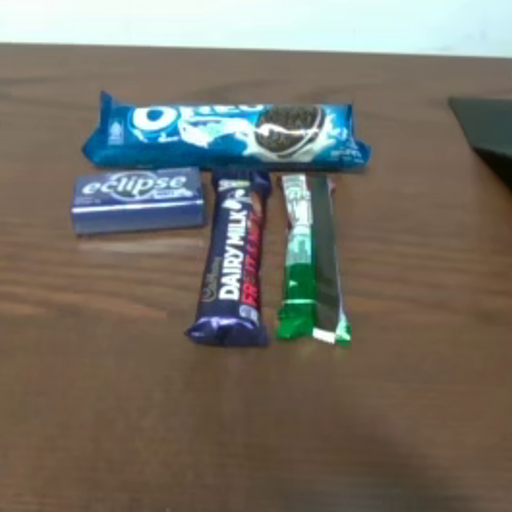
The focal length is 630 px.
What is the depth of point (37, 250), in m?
0.372
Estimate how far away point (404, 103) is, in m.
0.532
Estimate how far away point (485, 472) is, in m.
0.266
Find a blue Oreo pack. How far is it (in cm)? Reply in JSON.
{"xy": [213, 136], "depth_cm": 41.0}
